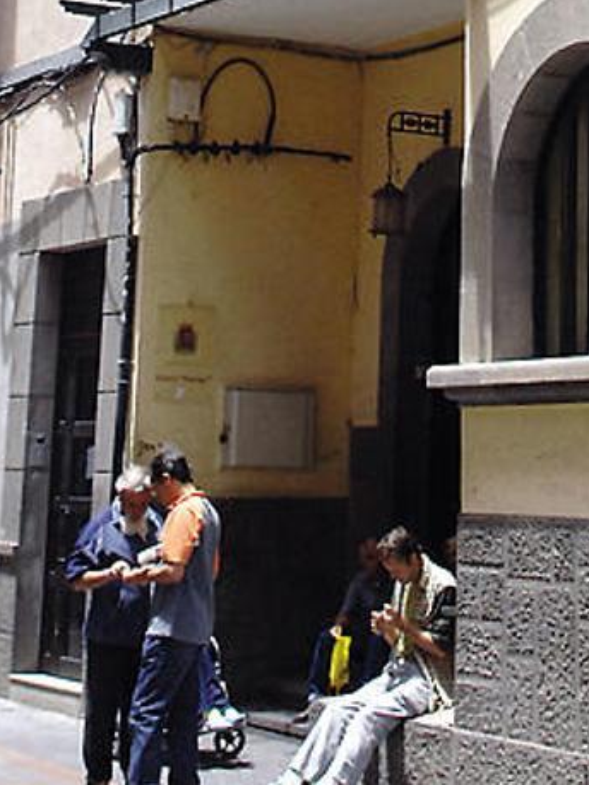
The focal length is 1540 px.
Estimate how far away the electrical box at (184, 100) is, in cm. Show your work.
Edge pixels: (184, 76), (184, 123)
Real size ≈ 32.8 cm
Size in the image = 123 - 76 = 47 px
Distance from the camera = focal length × real size / size in the image = 1540 × 32.8 / 47 = 1074.7 cm
